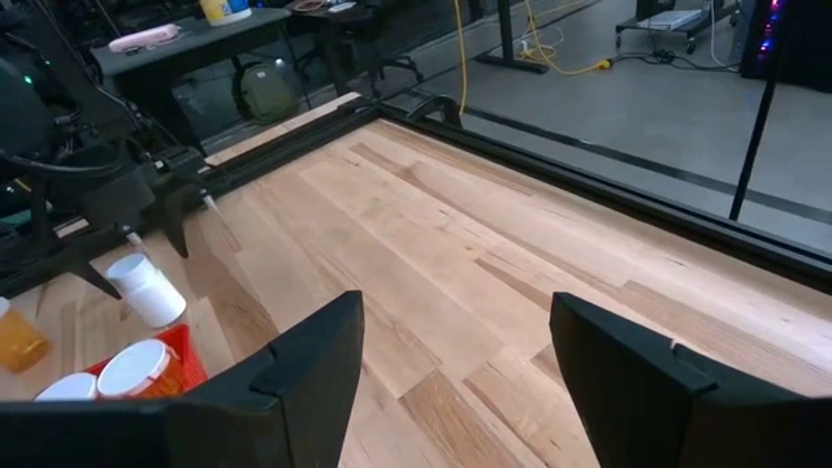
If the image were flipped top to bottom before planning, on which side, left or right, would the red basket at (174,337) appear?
Left.
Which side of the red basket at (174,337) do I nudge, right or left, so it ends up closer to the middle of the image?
Left.
